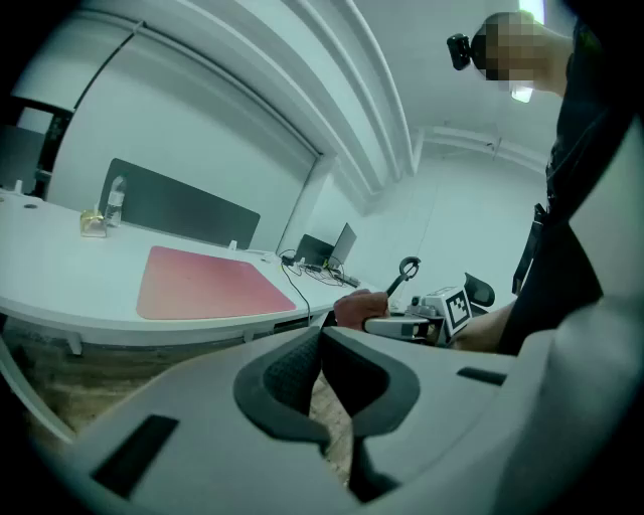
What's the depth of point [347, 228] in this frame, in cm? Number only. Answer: 126.4
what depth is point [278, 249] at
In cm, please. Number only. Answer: 137.9
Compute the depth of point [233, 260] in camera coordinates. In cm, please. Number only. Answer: 66.6
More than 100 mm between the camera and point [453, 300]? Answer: Yes
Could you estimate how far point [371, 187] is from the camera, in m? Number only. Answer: 2.034
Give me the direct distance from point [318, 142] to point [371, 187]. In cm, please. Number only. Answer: 113.5
